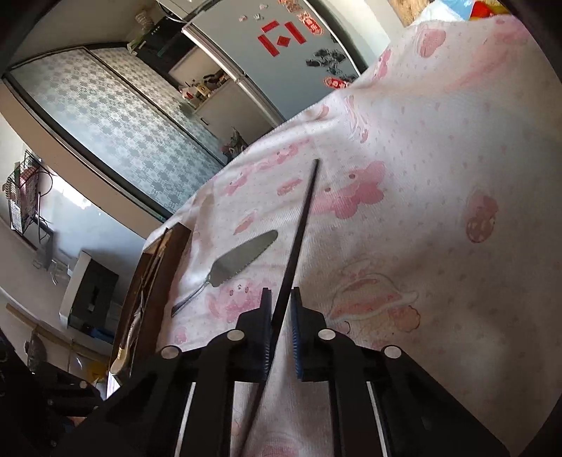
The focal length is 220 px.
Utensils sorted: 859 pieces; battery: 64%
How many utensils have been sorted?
859 pieces
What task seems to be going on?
Picking up utensils
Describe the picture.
A black gripper is over a kitchen table with a pink-patterned cloth, where a dark stick, a flat metal utensil and a brown box lie, with a fridge behind.
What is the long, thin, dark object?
A stick, likely a chopstick
Tell me how far into the scene the chopstick at pixel (x=300, y=228) sits, measured from the camera. Give it in centimeters. Just the number.
17.2
